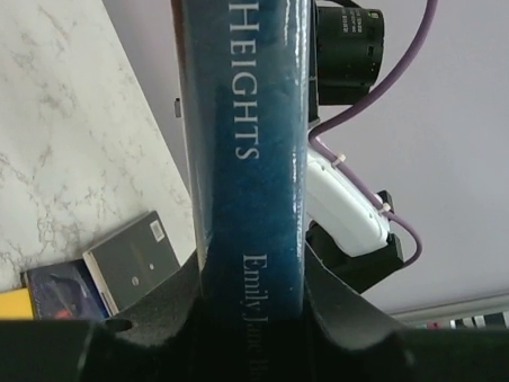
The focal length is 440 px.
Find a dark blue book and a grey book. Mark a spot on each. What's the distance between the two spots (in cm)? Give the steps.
Dark blue book: pixel (63, 293), depth ≈ 59.0 cm
Grey book: pixel (135, 259), depth ≈ 70.9 cm
Offset across the image ≈ 6.8 cm
Depth offset = 70.9 − 59.0 = 11.9 cm
Distance = √(offset across the image² + depth offset²) = √(6.8² + 11.9²) = 13.7 cm
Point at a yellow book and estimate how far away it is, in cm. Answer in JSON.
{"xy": [12, 304], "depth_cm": 53.0}
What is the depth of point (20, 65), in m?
0.663
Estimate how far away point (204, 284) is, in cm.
8.5
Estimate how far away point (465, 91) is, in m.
0.789
